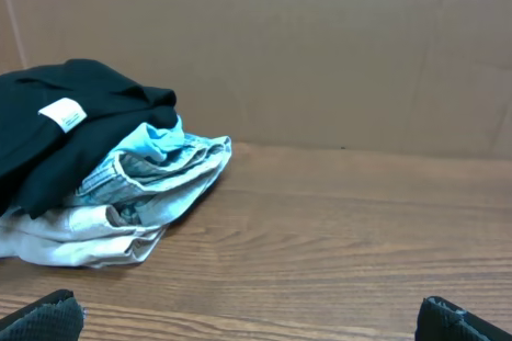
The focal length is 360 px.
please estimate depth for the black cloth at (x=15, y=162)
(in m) About 0.281 metres.
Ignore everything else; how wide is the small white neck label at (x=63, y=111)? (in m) About 0.028 metres.
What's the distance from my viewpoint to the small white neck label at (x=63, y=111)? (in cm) About 31.5 centimetres.
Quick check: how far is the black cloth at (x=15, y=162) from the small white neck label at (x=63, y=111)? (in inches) About 2.4 inches.
